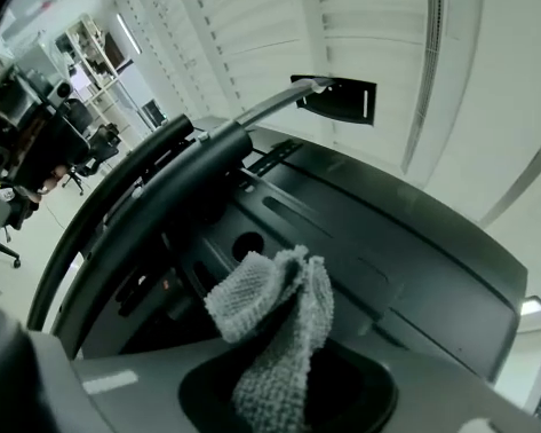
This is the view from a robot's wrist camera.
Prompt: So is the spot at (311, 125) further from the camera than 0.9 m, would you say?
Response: yes

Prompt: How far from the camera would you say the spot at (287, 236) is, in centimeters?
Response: Somewhere near 14.3 cm.

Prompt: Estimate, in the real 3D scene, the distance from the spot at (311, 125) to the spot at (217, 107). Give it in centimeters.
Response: Looks like 239.5 cm.

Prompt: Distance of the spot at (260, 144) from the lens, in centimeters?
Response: It's about 42.7 cm away.

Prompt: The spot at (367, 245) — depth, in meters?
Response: The spot at (367, 245) sits about 0.196 m away.

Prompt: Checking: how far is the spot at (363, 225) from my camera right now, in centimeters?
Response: The camera is 21.8 cm from the spot at (363, 225).

